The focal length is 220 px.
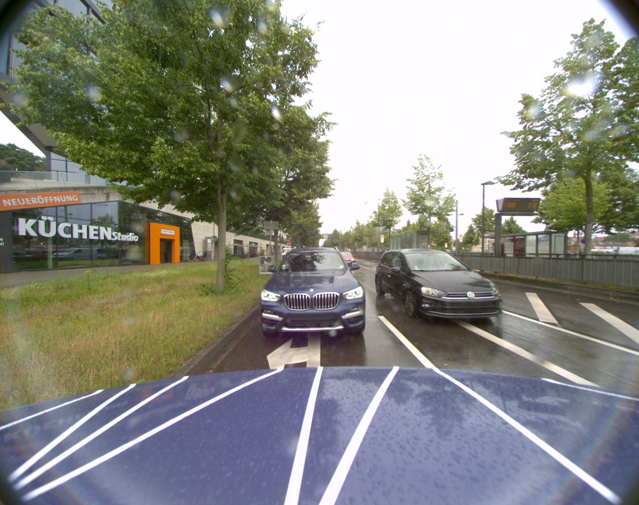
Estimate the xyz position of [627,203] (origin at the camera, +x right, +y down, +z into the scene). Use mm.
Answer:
(31351, -5251, 22964)

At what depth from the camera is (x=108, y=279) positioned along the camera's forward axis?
402 inches

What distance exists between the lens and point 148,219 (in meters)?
36.2

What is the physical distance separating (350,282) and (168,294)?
21.8 ft

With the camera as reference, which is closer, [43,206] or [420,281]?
[420,281]

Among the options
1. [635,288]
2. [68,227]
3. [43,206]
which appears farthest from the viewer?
[68,227]

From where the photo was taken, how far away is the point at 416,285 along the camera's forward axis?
5313mm

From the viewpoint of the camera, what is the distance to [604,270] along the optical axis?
251 inches

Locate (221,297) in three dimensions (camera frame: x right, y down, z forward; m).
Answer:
(-2.99, 1.28, 6.75)

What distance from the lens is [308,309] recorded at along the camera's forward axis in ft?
11.0

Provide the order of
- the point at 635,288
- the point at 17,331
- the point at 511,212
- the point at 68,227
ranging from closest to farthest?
1. the point at 17,331
2. the point at 635,288
3. the point at 511,212
4. the point at 68,227

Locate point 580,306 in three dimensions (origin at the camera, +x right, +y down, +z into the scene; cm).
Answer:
(727, 144, 627)

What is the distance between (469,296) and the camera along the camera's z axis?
5.15m

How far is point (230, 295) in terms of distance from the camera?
700 cm

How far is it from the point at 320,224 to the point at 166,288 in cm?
2945

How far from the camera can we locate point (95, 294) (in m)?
7.19

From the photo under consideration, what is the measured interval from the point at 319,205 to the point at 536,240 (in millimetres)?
26982

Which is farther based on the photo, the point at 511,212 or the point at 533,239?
the point at 533,239

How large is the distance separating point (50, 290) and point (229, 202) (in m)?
7.28

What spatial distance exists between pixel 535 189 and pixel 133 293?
49.3ft

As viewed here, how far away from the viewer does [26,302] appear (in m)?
5.50

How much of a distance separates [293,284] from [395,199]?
2489 cm
